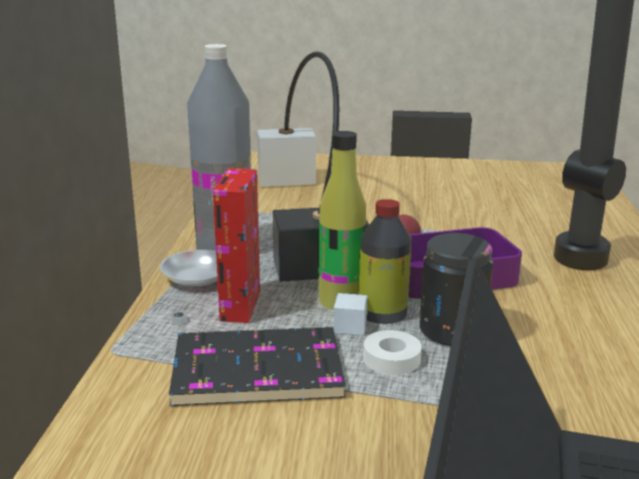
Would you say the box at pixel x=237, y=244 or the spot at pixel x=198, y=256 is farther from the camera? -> Farther: the spot at pixel x=198, y=256
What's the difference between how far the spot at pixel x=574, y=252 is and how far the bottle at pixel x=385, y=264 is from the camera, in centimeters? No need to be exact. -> Roughly 18 cm.
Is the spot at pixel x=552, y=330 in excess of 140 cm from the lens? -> no
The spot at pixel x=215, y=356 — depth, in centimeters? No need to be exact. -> 86 cm, roughly.
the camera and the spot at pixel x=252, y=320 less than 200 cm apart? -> yes
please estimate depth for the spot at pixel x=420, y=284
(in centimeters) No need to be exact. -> The camera is 101 cm from the spot at pixel x=420, y=284.
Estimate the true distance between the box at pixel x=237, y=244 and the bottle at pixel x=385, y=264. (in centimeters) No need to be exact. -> About 18 cm, straight-line.
